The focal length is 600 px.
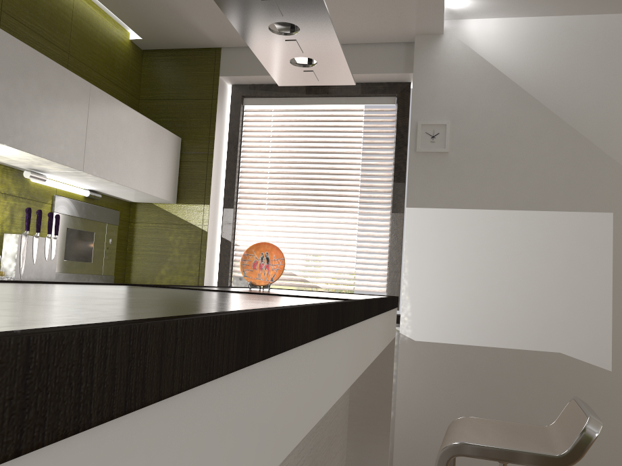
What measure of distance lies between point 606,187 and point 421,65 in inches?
48.2

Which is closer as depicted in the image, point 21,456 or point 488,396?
point 21,456

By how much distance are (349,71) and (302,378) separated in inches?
66.0

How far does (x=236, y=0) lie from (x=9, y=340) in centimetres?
169

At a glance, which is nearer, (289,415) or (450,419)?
(289,415)

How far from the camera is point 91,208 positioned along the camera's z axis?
11.4 ft

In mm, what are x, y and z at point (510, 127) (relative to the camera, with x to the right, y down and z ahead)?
(1122, -595, 3399)

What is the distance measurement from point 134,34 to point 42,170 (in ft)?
4.58

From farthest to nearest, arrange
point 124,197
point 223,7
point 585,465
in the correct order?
point 124,197 → point 585,465 → point 223,7

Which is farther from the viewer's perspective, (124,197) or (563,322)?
(124,197)

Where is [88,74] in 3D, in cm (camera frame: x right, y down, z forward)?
(-128, -91, 342)

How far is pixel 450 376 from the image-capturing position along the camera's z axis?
3333 millimetres

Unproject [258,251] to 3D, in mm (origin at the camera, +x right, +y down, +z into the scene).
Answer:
(-212, 73, 2402)

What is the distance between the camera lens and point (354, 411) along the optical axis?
2889 millimetres

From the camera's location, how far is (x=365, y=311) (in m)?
1.55

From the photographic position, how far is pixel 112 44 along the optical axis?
366 cm

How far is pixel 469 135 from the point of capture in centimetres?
344

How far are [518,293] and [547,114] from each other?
1.01m

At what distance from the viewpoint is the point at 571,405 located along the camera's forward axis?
6.35ft

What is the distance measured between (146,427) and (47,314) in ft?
0.39

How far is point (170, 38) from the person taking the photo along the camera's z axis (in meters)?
3.80

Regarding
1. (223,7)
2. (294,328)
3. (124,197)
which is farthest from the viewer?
(124,197)

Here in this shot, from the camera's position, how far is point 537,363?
10.7 feet
